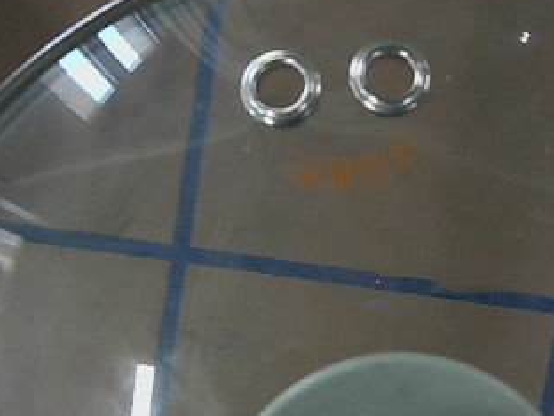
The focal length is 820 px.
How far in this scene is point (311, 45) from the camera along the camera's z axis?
21.0 cm

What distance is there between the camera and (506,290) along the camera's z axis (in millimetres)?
484

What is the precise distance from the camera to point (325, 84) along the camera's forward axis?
0.726 ft

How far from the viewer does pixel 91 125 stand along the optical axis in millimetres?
208

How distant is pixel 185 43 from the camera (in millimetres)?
203

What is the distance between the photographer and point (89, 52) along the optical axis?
7.85 inches

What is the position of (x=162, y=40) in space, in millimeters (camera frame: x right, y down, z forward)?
(-28, -41, 201)

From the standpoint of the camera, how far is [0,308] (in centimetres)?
21.7

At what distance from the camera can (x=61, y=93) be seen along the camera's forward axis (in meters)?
0.20

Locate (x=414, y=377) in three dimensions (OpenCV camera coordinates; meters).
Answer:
(0.025, 0.031, 0.147)

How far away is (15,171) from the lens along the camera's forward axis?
0.20 metres
